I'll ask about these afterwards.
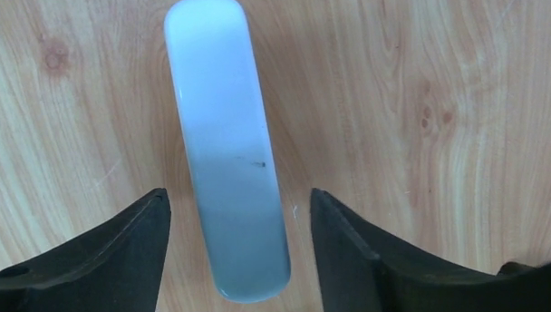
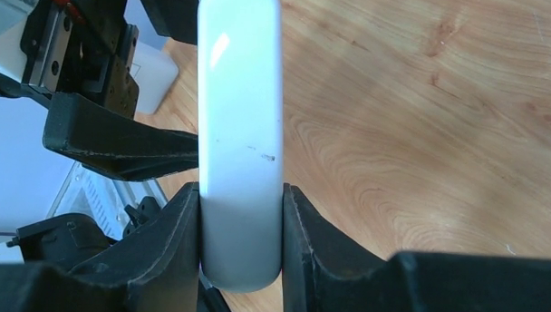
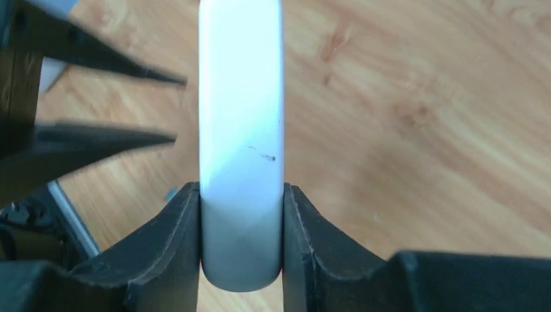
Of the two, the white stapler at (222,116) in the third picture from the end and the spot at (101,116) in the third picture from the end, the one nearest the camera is the white stapler at (222,116) in the third picture from the end.
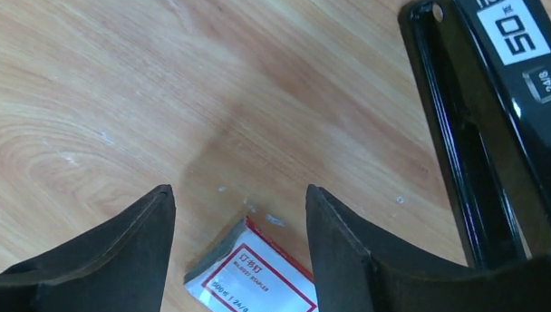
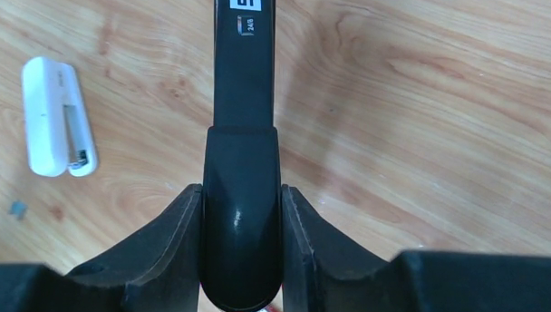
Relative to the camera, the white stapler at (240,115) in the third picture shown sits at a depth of 125 mm.
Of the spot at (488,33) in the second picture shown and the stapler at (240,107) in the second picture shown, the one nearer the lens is the stapler at (240,107) in the second picture shown.
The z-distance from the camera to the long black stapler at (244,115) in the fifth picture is 152 mm.
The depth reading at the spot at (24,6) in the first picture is 141 mm.
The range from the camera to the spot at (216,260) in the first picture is 128 mm.
